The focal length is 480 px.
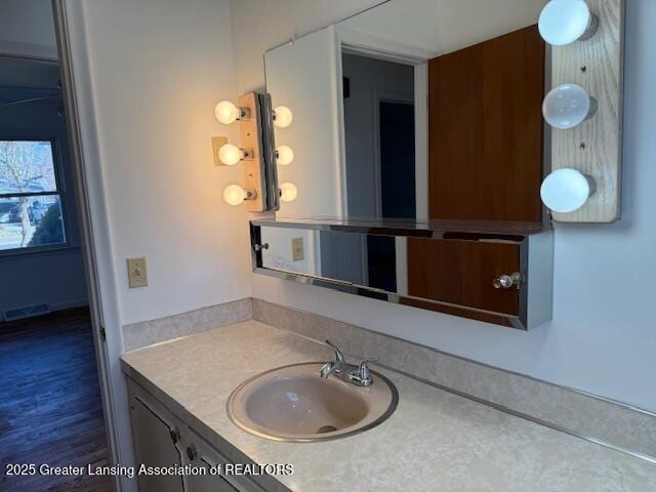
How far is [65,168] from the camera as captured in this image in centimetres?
557

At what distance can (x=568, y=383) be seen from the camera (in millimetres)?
1053

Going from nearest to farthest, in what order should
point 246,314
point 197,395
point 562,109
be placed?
point 562,109 < point 197,395 < point 246,314

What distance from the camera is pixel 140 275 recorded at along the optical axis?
5.82 feet

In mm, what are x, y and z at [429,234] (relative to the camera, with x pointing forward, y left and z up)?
(1196, -256, 30)

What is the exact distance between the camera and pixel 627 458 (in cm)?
95

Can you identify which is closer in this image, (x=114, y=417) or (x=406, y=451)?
(x=406, y=451)

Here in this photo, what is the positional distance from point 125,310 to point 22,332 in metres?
4.06

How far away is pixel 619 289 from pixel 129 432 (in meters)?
1.69

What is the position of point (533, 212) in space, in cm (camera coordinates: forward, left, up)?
(106, -46, 7)

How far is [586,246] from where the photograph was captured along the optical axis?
0.99 meters

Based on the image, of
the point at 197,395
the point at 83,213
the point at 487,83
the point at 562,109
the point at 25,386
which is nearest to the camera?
the point at 562,109

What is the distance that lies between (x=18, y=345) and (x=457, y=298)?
4.73m

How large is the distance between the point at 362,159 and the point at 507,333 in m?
0.67

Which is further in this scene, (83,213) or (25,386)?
(25,386)

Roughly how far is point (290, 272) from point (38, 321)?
4.79m

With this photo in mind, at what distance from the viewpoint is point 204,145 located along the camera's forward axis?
1.88 m

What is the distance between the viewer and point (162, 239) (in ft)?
5.96

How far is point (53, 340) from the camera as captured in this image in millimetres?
4609

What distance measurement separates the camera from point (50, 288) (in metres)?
5.65

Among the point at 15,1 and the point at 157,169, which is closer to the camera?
the point at 157,169

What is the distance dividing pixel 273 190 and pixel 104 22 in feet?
2.66

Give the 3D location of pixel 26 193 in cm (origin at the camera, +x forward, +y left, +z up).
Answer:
(537, 340, 59)
